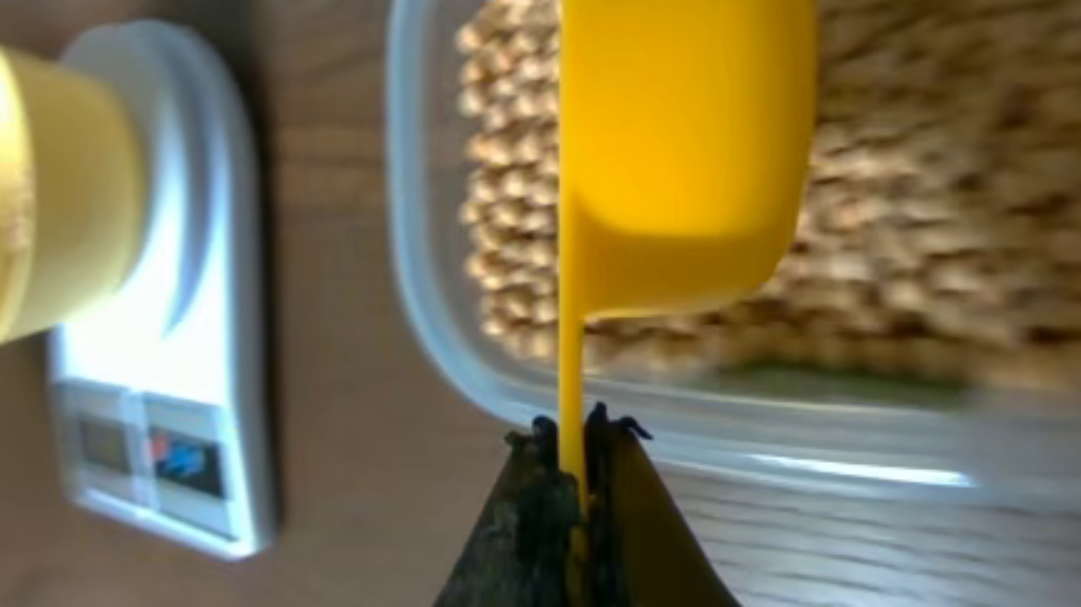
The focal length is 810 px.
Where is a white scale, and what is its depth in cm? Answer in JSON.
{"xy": [156, 358], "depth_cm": 33.9}
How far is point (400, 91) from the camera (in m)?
0.178
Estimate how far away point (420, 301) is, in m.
0.173
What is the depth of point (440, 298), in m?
0.173
